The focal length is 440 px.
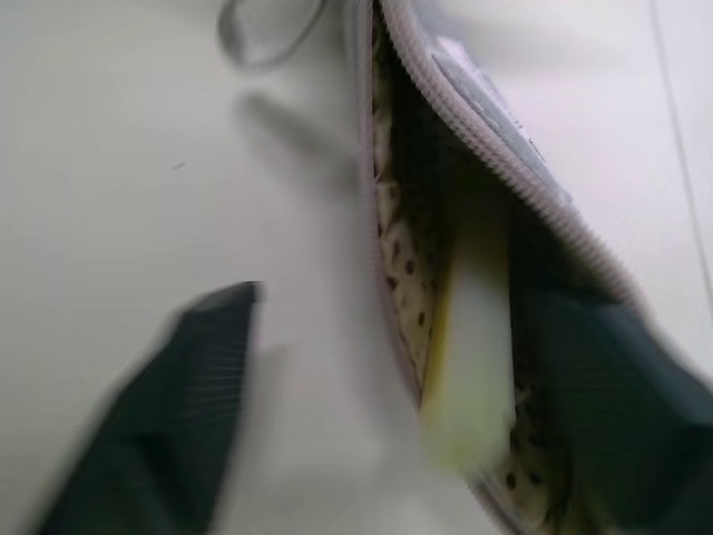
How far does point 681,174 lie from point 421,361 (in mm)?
270

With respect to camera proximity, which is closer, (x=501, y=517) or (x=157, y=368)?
(x=157, y=368)

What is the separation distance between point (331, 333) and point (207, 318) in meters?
0.062

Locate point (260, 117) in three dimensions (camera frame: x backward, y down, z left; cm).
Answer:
(-14.5, -4.9, 3.0)

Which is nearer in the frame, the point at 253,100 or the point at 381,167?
the point at 381,167

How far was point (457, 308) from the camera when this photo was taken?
9.6 centimetres

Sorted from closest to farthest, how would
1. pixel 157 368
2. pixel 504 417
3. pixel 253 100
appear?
1. pixel 157 368
2. pixel 504 417
3. pixel 253 100

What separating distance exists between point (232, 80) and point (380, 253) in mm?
85

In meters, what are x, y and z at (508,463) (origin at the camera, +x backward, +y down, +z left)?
(-0.095, 0.043, -0.035)

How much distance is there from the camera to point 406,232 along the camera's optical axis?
10.3 centimetres

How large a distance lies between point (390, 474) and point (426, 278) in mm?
68

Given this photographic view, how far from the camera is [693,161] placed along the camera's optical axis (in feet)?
0.923

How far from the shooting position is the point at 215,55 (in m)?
0.141

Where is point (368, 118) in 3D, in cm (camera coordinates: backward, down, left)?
(-10.0, -3.4, -0.4)

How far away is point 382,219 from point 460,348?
0.033 meters

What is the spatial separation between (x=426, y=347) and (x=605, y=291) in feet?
0.123

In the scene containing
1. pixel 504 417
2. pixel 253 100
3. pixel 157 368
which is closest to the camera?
pixel 157 368

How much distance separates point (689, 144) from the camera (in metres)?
0.283

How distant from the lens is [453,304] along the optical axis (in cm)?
9.7

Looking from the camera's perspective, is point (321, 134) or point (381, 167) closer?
point (381, 167)

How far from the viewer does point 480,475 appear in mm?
92

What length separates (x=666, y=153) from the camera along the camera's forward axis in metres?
0.268

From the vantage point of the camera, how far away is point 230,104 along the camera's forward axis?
0.463ft
